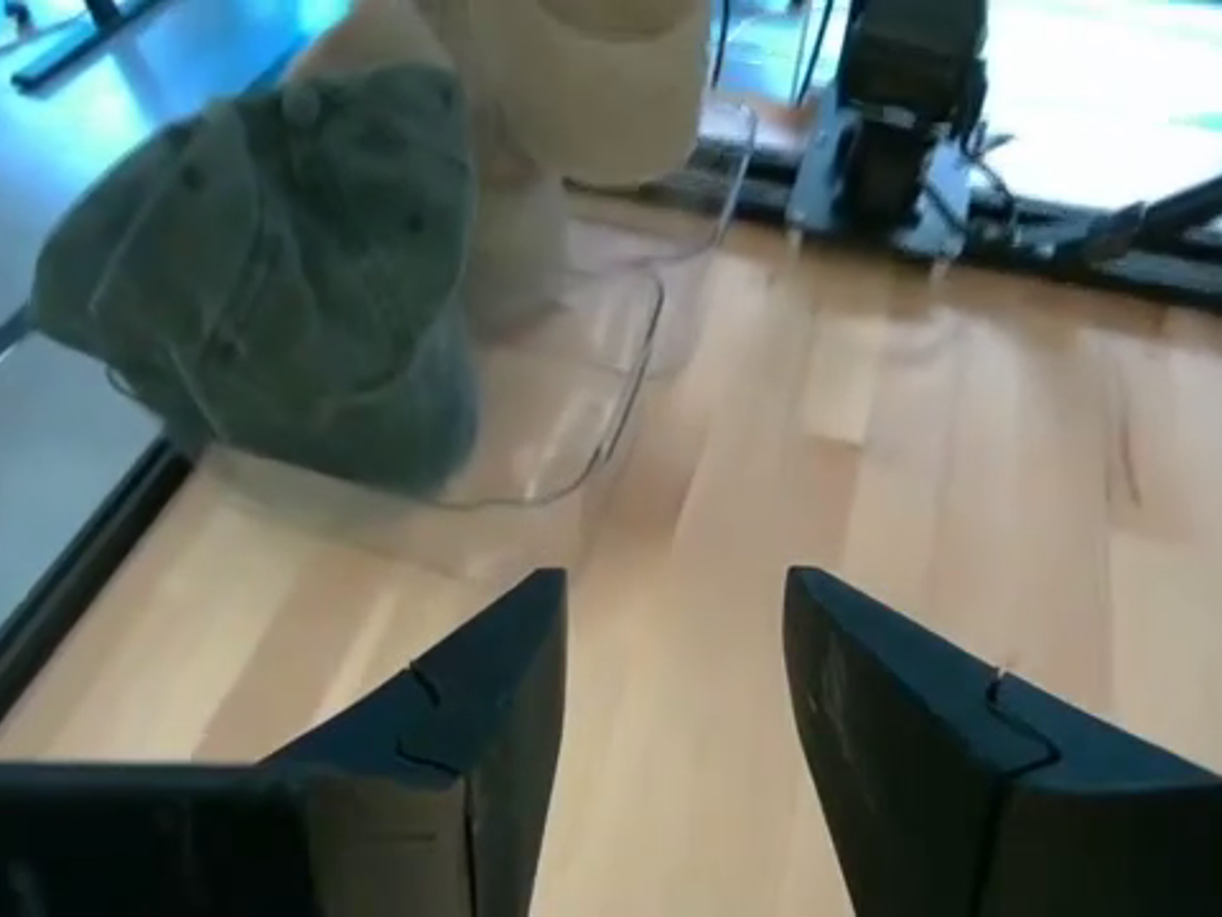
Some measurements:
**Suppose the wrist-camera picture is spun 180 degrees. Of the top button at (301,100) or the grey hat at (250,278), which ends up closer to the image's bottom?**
the top button

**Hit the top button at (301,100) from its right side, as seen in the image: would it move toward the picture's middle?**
no

